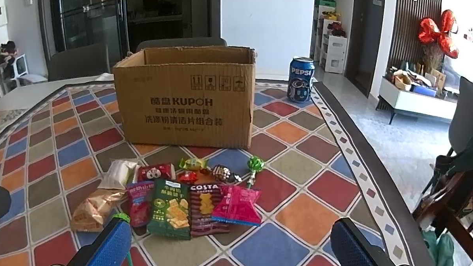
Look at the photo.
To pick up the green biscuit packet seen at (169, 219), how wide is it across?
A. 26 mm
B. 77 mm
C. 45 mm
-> C. 45 mm
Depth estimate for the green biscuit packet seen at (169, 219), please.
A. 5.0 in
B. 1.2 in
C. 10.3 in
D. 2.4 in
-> C. 10.3 in
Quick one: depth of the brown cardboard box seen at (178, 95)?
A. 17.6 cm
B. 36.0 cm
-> B. 36.0 cm
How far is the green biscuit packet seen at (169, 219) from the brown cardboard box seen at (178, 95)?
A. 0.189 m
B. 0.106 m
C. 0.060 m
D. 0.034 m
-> A. 0.189 m
